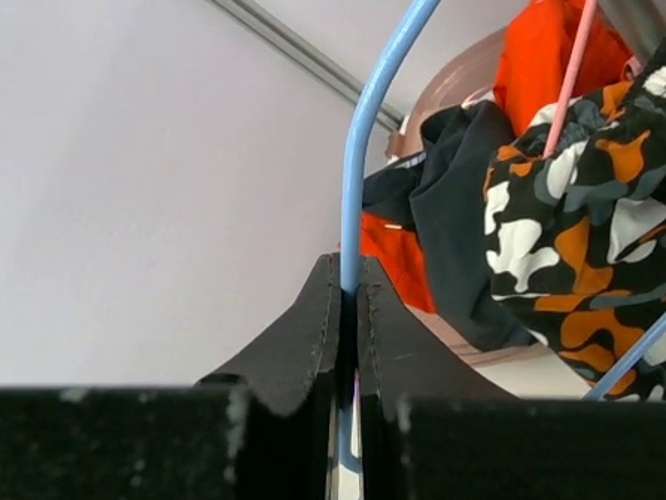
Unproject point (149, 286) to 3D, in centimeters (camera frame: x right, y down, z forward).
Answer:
(-24.5, 4.7, 79.0)

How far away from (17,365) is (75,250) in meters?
0.151

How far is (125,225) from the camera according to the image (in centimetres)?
77.3

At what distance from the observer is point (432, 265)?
55.8 centimetres

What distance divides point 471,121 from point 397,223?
158 mm

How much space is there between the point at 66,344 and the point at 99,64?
35.8 cm

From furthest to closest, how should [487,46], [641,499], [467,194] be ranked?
[487,46]
[467,194]
[641,499]

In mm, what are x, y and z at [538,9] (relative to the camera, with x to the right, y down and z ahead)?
(191, -224, 528)

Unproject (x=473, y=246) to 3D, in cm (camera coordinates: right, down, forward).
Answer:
(12.8, -0.5, 52.7)

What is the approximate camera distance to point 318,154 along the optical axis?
94.4 centimetres

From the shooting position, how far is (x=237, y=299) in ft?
2.833

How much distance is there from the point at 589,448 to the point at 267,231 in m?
0.869

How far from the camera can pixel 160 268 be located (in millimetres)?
799

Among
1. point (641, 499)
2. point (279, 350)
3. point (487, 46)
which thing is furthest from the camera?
point (487, 46)

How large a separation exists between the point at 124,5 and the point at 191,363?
49.1 centimetres

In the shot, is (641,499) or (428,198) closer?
(641,499)

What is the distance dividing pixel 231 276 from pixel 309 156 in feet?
0.753

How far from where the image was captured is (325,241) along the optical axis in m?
0.953

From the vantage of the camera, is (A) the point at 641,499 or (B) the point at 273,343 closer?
(A) the point at 641,499

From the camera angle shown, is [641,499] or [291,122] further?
[291,122]

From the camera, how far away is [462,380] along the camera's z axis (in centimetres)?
8.1

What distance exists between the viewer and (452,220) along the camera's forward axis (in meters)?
0.525

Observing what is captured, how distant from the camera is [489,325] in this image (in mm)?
539
